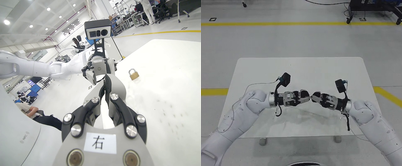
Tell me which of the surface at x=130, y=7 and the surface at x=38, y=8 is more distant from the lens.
The surface at x=130, y=7.

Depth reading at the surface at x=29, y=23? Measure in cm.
344 centimeters.

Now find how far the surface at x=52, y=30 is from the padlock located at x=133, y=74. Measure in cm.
791 centimeters.

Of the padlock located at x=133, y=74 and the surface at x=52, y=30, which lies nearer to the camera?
The padlock located at x=133, y=74.

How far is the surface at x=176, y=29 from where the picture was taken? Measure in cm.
188 centimeters.

